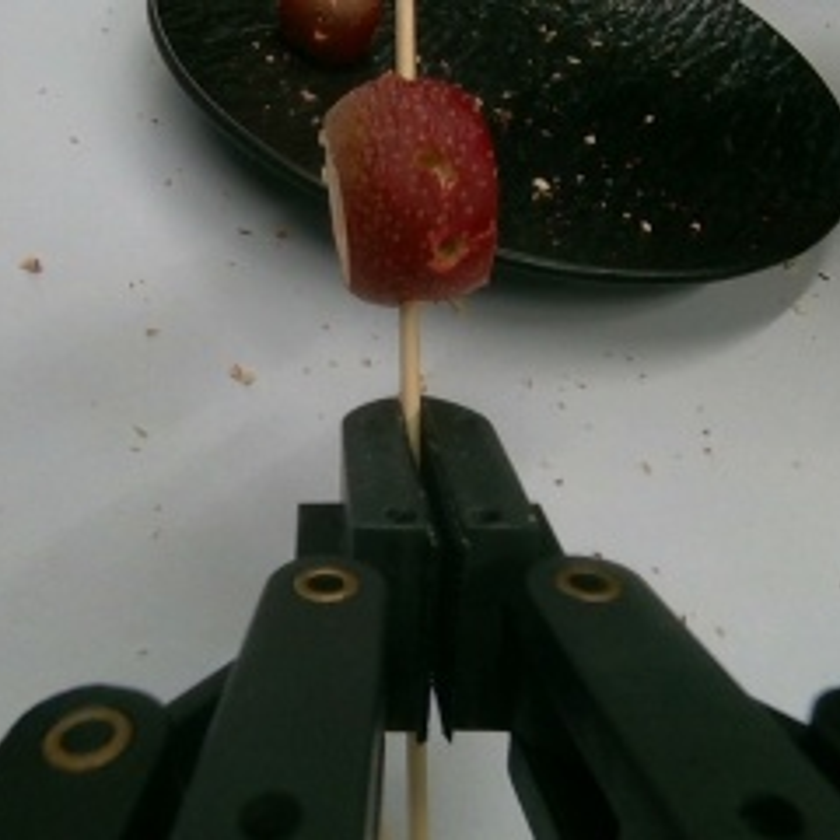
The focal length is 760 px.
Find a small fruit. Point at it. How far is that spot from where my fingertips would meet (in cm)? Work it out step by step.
Where the fingertips would meet: at (394, 471), depth ≈ 11.4 cm
Small fruit: at (407, 148), depth ≈ 7.9 cm
Ahead = object depth − fingertip depth = 7.9 − 11.4 = -3.5 cm
Right of the fingertips ≈ -0.1 cm
Down from the fingertips ≈ -3.6 cm
Distance = √(ahead² + right² + down²) = √((-3.5)² + (-0.1)² + (-3.6)²) = 5.0 cm
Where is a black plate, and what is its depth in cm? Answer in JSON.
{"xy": [670, 131], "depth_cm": 23.0}
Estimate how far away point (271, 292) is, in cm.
17.6
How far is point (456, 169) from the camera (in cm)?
7.9
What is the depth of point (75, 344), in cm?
15.8
